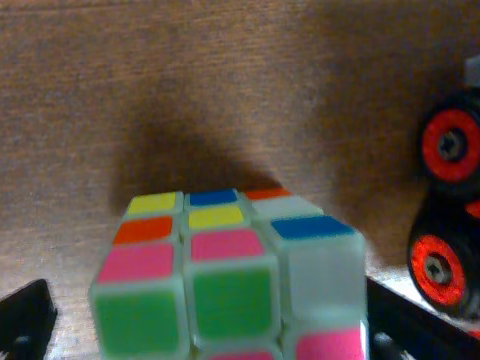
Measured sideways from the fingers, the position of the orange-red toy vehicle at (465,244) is 79 millimeters to the right.
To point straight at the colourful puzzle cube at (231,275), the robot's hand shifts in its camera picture up.
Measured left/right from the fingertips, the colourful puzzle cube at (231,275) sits 6 millimeters to the right.
